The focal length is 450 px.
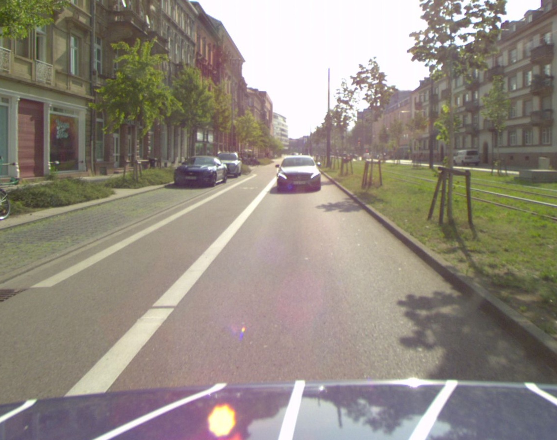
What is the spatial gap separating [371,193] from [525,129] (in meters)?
39.8

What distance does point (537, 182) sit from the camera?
21580 mm

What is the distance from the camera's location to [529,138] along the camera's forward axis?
46159mm

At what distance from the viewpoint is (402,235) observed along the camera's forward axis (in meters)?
8.10

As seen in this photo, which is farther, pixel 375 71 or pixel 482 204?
pixel 375 71

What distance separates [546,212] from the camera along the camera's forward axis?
1166cm

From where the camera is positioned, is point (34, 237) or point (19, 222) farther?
point (19, 222)

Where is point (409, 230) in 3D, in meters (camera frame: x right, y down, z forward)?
(2.49, 0.17, 8.47)

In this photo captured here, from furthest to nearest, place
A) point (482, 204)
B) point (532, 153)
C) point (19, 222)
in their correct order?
point (532, 153)
point (482, 204)
point (19, 222)

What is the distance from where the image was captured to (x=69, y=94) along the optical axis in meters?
21.9

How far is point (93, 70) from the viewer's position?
24.4 meters

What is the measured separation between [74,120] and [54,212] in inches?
534

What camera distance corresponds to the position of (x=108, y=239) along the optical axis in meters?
9.31

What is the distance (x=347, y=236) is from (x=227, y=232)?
2726 mm

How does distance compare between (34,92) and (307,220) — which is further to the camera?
(34,92)

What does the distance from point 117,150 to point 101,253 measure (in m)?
22.7

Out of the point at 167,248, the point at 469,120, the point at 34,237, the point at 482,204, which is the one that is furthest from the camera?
the point at 469,120

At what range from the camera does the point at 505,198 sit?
14.6 meters

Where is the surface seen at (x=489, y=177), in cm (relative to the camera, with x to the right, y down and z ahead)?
(1226, -249, 2542)

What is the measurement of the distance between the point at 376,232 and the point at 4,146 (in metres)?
16.4

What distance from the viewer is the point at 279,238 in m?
8.98

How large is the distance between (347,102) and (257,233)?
64.7 feet

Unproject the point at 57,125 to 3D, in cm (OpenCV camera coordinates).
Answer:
(-1072, -469, 2196)
